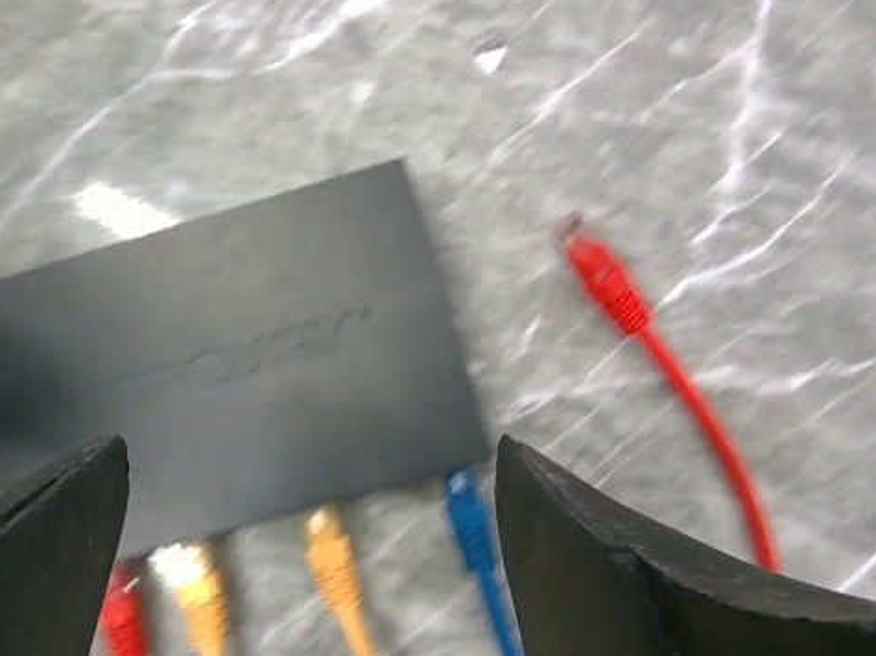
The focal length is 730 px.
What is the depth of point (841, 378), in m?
0.239
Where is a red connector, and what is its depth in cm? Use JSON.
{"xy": [603, 275], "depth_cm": 22.5}
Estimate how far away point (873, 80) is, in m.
0.247
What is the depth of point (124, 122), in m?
0.266
